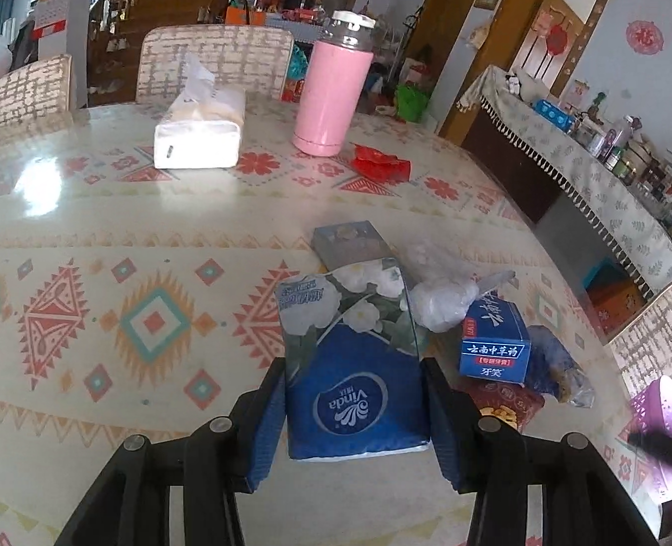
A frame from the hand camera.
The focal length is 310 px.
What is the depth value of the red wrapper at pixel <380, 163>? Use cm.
Around 35.9 centimetres.
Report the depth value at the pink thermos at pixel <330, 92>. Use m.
It's about 0.302 metres away.
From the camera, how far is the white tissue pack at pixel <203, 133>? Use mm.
266 millimetres or so.
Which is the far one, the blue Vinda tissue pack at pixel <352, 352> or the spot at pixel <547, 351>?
The spot at pixel <547, 351> sits farther back.
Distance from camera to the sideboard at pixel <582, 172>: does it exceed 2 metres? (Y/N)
N
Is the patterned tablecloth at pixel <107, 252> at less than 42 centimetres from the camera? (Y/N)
Y
